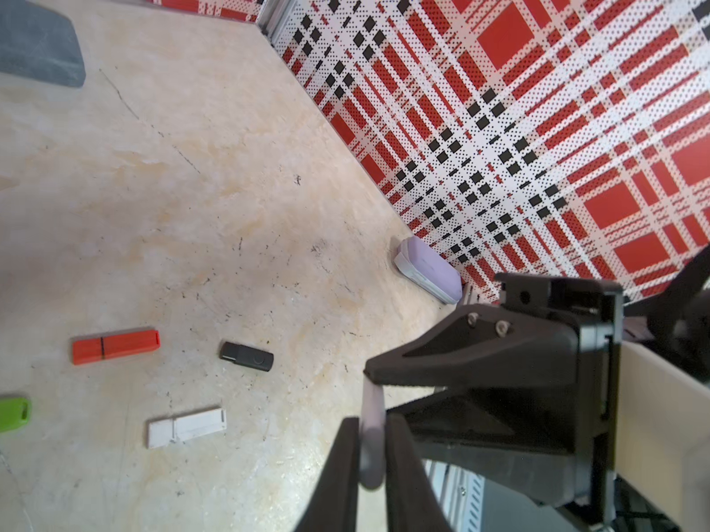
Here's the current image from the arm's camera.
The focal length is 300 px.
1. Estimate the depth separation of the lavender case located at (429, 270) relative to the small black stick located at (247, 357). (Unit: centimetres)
25.6 centimetres
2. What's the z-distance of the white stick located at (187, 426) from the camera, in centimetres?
26.8 centimetres
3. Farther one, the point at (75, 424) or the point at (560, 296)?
the point at (75, 424)
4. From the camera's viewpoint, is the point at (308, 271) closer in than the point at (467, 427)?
no
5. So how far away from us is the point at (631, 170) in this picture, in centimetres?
52.1 centimetres
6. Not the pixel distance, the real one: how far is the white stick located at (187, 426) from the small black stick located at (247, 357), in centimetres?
7.4 centimetres
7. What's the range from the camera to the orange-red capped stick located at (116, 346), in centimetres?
25.8 centimetres
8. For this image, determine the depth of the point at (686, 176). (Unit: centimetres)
49.0 centimetres
